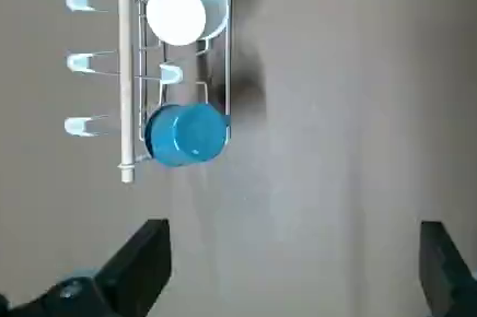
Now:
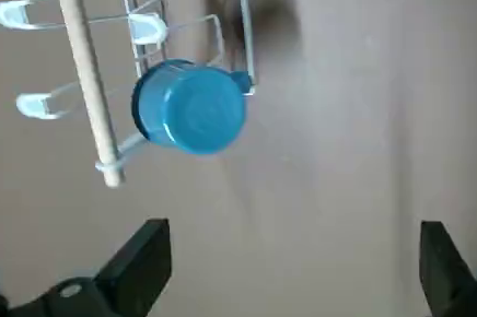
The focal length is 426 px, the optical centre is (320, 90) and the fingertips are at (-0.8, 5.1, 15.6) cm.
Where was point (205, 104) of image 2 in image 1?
[200, 130]
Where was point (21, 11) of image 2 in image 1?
[86, 60]
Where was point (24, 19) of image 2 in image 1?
[87, 65]
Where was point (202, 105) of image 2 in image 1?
[198, 130]
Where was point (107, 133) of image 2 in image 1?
[131, 143]
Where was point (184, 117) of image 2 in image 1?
[186, 136]
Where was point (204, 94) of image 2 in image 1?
[200, 122]
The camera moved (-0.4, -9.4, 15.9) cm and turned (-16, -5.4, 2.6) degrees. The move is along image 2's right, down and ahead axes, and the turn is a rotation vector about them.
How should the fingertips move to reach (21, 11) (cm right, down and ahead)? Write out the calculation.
In image 1: (86, 60)
Lens distortion: small
With the camera's turn undone = (86, 60) rotated by (16, 5.4, -2.6) degrees = (121, -51)
Shift in x = 121 − 21 = 100 px
Pixels from centre = 121 − 320 = -199 px
Depth = (focal length × move right − pixels from centre × move ahead) ÷ shift = (426 × (-0.4) − (-199) × 15.9) ÷ 100 = (-170.4 − (-3164.1)) ÷ 100 = 2993.7 ÷ 100 = 29.9 cm
Right of the camera ≈ -21.2 cm
Down from the camera ≈ -5.6 cm
Offset = (right, down, depth) − fingertips = (-21.2, -5.6, 29.9) − (-0.8, 5.1, 15.6) = (-20.4, -10.7, 14.3) cm
Would the fingertips close on that exact spot? no
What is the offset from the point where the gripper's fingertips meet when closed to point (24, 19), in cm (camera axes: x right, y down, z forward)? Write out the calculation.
In image 1: (87, 65)
Lens distortion: small
With the camera's turn undone = (87, 65) rotated by (16, 5.4, -2.6) degrees = (123, -45)
Shift in x = 123 − 24 = 99 px
Pixels from centre = 123 − 320 = -197 px
Depth = (focal length × move right − pixels from centre × move ahead) ÷ shift = (426 × (-0.4) − (-197) × 15.9) ÷ 99 = (-170.4 − (-3132.3)) ÷ 99 = 2961.9 ÷ 99 = 29.9 cm
Right of the camera ≈ -21.0 cm
Down from the camera ≈ -5.1 cm
Offset = (right, down, depth) − fingertips = (-21.0, -5.1, 29.9) − (-0.8, 5.1, 15.6) = (-20.2, -10.2, 14.3) cm
Would the fingertips close on that exact spot? no
